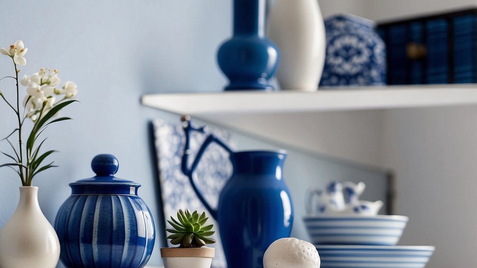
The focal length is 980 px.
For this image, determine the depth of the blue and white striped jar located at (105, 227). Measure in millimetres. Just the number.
1232
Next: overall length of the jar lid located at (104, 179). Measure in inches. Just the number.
3.6
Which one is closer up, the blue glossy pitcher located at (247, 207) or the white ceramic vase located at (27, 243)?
white ceramic vase
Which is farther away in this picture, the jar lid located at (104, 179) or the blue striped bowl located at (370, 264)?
blue striped bowl
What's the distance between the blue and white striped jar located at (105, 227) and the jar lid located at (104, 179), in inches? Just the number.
2.9
